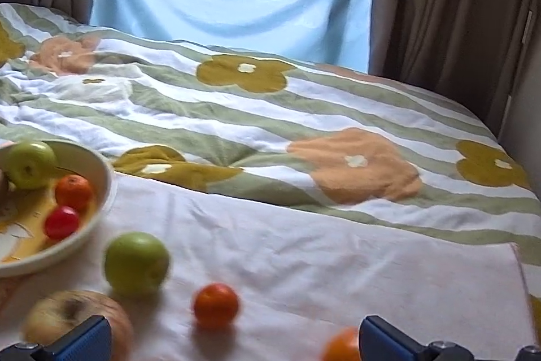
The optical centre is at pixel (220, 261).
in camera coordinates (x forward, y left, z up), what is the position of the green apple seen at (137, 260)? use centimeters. (30.9, 7.0, -2.9)
